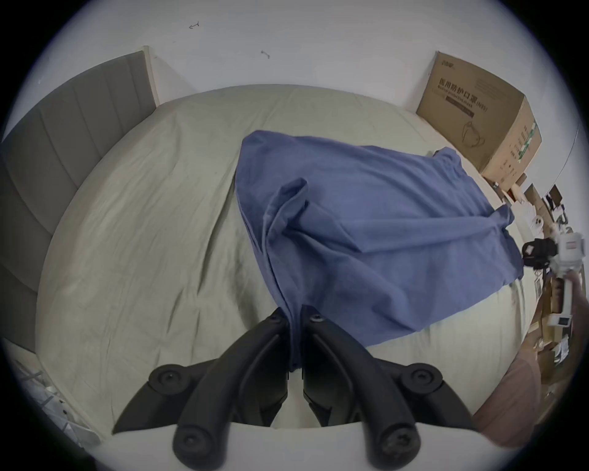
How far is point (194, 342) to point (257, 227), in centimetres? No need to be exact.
Approximately 13 cm.
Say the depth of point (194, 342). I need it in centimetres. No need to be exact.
I'd say 12 cm.
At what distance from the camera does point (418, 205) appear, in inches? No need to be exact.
9 in.
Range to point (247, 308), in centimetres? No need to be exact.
Looks like 15 cm.
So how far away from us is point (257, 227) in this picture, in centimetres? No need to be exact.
Close to 18 cm.
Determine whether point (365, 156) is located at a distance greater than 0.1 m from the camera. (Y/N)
Y
